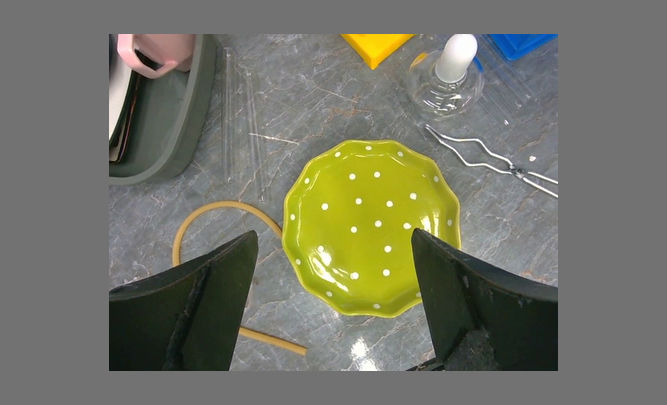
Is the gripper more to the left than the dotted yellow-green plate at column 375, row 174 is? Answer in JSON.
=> {"result": true}
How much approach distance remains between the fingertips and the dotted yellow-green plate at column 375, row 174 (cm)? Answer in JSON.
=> {"result_cm": 14.8}
